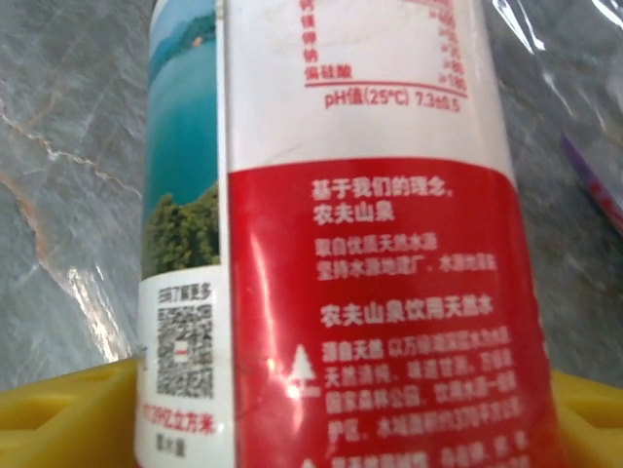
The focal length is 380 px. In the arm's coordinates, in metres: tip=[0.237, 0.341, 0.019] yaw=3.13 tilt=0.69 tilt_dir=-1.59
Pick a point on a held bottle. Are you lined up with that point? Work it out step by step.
Held bottle: at (369, 292)
Where the gripper would land if lowered vertically: (316, 374)
Error right in the picture ~ 0.007 m
Error up in the picture ~ 0.017 m
Picture right, in the arm's axes = (cos(yaw), sin(yaw)) = (cos(3.13), sin(3.13)) = (-1.000, 0.012)
Picture up, in the arm's axes = (-sin(yaw), cos(yaw)) = (-0.012, -1.000)
Move = error right * picture right + error up * picture up = 0.007 * (-1.000, 0.012) + 0.017 * (-0.012, -1.000) = (-0.007, -0.017) m
Goal = tip + move = (0.237, 0.341) + (-0.007, -0.017) = (0.230, 0.324) m
Length of the move = sqrt((-0.007)**2 + (-0.017)**2) = 0.018 m
Lined up (within 0.02 m)? 0.018 < 0.02, so yes
